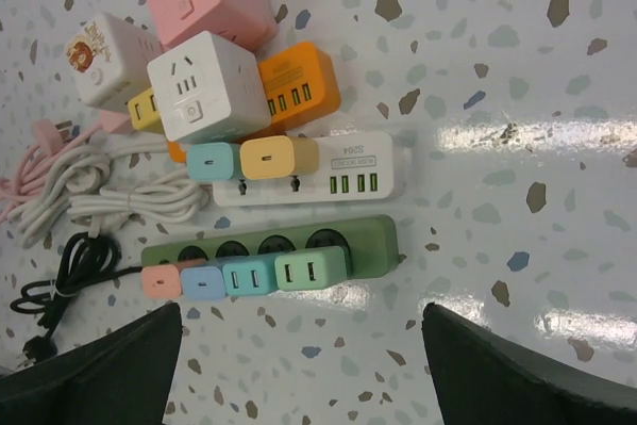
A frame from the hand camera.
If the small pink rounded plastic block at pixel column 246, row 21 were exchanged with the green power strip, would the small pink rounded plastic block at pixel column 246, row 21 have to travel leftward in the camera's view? no
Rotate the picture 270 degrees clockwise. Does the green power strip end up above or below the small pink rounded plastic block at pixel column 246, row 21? above
